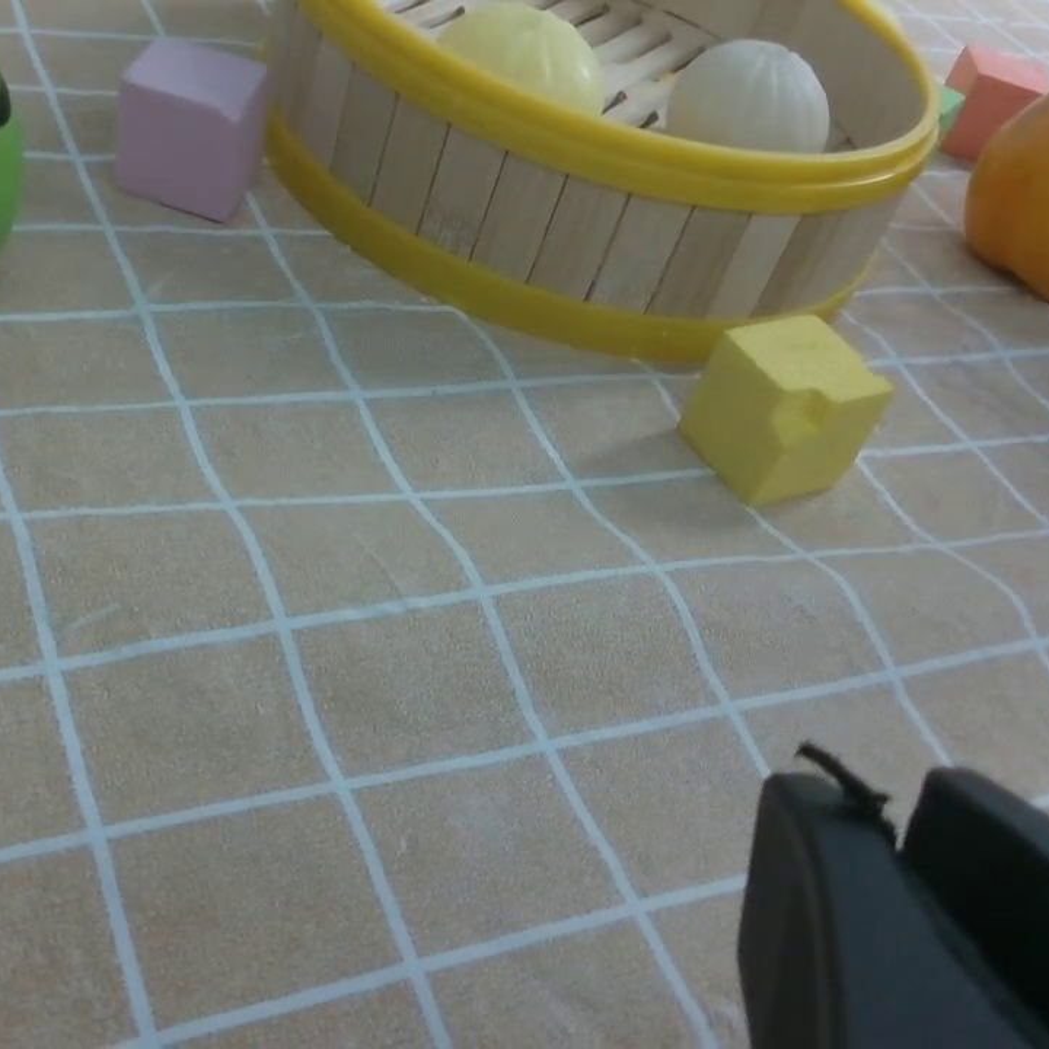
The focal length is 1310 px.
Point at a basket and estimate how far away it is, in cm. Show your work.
Location: (622, 238)
Opposite edges: (281, 181), (911, 181)
Apparent span = 911 - 281 = 630 px
Real span: about 18.3 cm
Depth = focal length * real span / apparent span = 1310 * 18.3 / 630 = 38.1 cm
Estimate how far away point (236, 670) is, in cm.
26.3
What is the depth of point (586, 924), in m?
0.24
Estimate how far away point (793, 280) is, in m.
0.38
